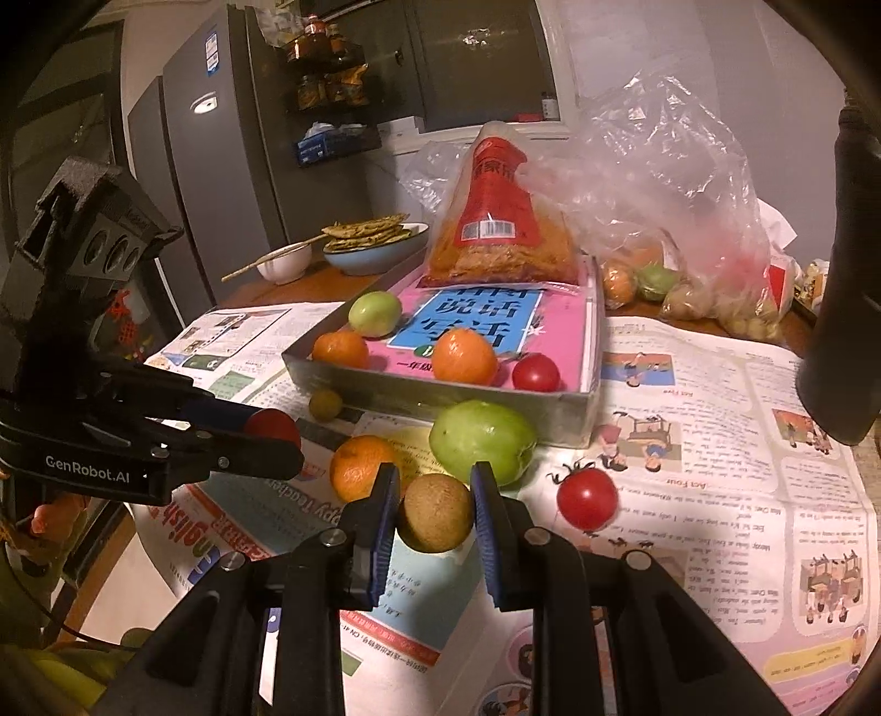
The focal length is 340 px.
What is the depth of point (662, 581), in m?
0.05
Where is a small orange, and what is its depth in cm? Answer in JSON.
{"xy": [463, 356], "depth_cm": 20.0}
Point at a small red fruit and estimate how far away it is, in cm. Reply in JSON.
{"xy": [588, 493], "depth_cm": 13.2}
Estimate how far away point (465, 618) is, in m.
0.12
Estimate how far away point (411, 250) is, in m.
0.49
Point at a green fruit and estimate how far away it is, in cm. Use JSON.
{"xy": [472, 431], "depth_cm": 15.4}
